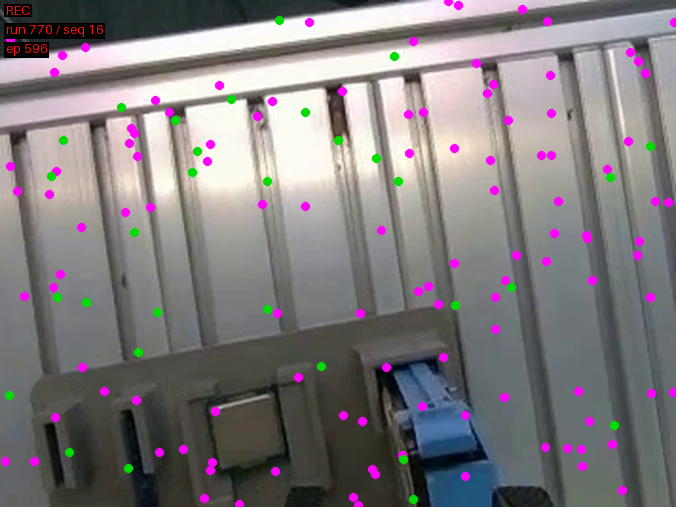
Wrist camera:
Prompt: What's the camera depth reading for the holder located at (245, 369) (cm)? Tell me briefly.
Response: 37.0 centimeters, roughly.

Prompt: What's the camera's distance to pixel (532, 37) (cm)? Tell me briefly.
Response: That's 37.9 centimeters.

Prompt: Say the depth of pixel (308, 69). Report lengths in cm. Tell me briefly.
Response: That's 37.9 centimeters.

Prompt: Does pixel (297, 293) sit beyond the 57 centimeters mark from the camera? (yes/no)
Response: No

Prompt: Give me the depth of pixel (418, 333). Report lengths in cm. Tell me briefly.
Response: I'd estimate 36.8 centimeters.

